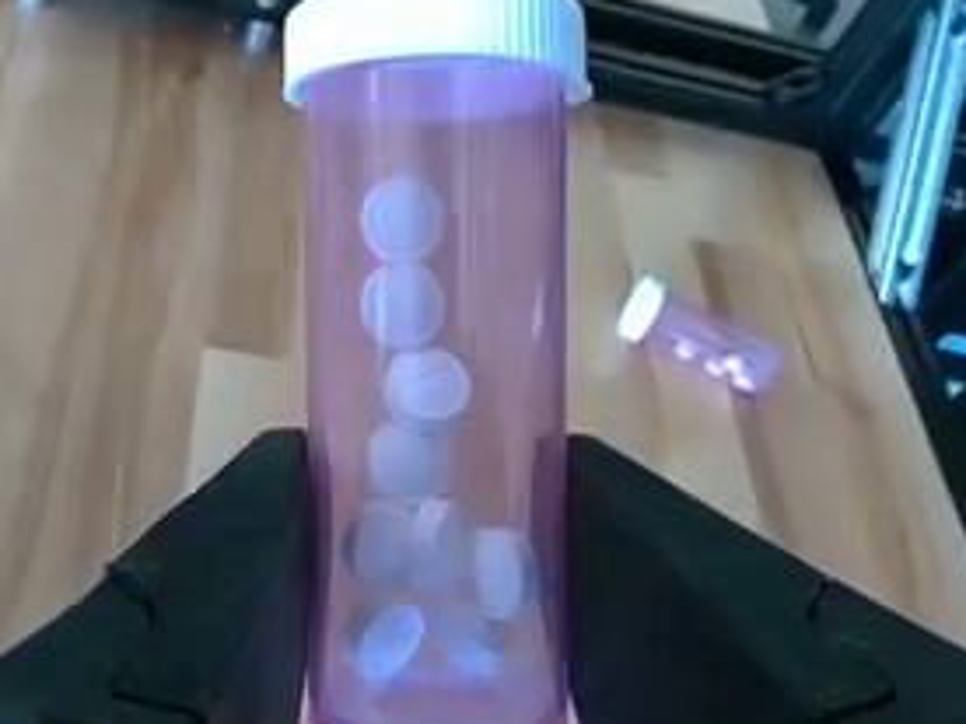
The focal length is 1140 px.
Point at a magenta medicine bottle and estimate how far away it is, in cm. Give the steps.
Location: (432, 57)
Opposite edges: (309, 367), (565, 367)
Apparent size = 565 − 309 = 256 px
Real size ≈ 2.2 cm
Distance from the camera = focal length × real size / apparent size = 1140 × 2.2 / 256 = 9.8 cm
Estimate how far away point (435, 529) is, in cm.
9.4
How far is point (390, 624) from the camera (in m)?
0.09
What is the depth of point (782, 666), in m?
0.06
